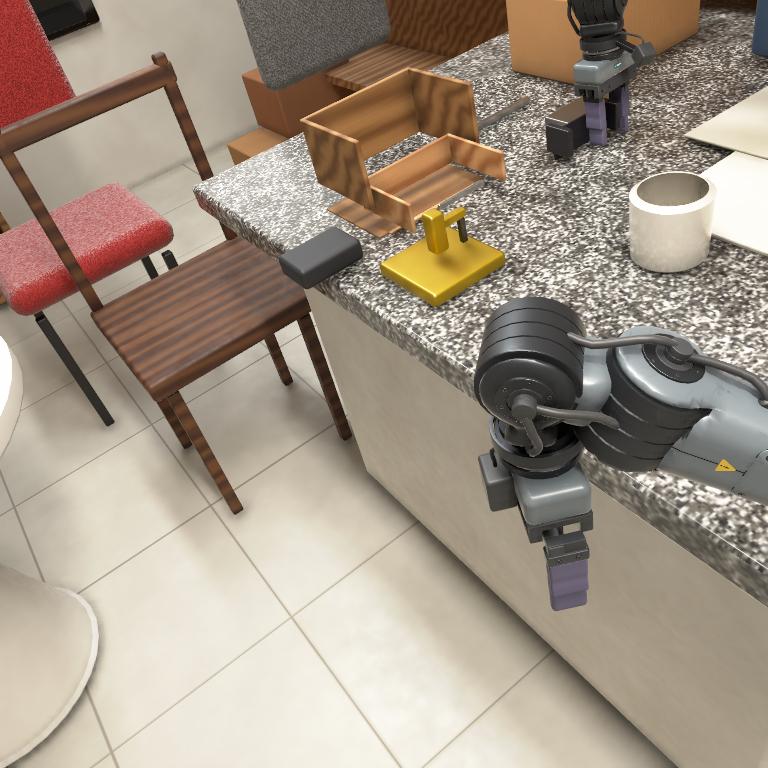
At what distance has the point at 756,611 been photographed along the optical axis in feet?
2.67

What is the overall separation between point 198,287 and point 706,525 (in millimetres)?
1436

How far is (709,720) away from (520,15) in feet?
4.19

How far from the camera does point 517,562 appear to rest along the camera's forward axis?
1355 millimetres

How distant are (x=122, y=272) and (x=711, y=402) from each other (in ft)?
9.68

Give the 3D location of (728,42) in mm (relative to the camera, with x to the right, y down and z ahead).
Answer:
(666, -660, 1390)

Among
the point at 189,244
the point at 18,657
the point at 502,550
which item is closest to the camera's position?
the point at 502,550

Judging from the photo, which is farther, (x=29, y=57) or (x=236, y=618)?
(x=29, y=57)

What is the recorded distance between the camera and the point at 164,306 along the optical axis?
177.5 centimetres

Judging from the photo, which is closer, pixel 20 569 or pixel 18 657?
pixel 18 657

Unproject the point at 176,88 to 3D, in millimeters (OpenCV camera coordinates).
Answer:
(-488, -695, 1692)

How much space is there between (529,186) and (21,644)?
4.484ft

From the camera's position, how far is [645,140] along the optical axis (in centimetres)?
117.7

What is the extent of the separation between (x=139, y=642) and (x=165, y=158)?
2.75 m

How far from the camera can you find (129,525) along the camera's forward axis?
1963 mm

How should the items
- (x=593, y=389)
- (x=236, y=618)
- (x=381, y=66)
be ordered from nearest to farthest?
(x=593, y=389)
(x=236, y=618)
(x=381, y=66)

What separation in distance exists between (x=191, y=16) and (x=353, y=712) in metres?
3.28

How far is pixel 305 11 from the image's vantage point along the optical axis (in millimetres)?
2028

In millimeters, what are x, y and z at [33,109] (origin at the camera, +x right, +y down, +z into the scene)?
(-1032, -808, 2119)

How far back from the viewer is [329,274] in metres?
1.07

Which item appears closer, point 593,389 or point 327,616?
point 593,389

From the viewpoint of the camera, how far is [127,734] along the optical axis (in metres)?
1.52

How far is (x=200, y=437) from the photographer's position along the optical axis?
172.1cm
